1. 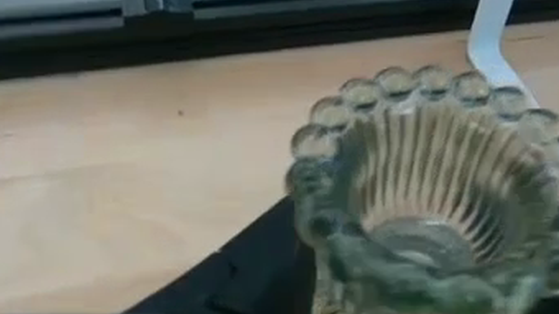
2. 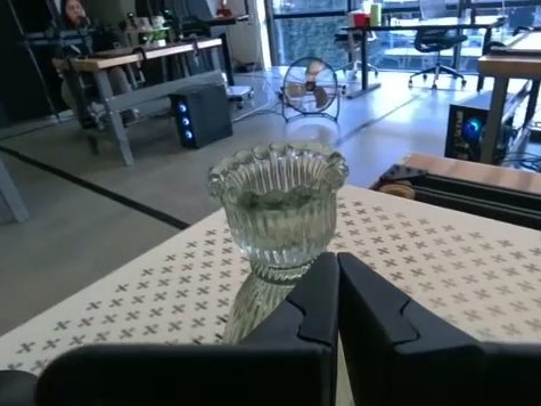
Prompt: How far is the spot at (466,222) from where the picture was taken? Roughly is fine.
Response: 221 mm

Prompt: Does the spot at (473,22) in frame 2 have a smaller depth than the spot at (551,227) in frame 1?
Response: nope

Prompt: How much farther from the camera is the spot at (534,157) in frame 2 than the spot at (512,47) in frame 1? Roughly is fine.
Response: 1716 mm

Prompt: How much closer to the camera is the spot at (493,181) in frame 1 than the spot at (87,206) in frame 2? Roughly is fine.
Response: 2486 mm

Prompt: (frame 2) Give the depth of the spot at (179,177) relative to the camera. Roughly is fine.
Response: 2834 mm

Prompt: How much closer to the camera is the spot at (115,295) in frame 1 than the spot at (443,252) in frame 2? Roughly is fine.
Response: 41 mm

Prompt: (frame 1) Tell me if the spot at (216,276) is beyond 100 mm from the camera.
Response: nope

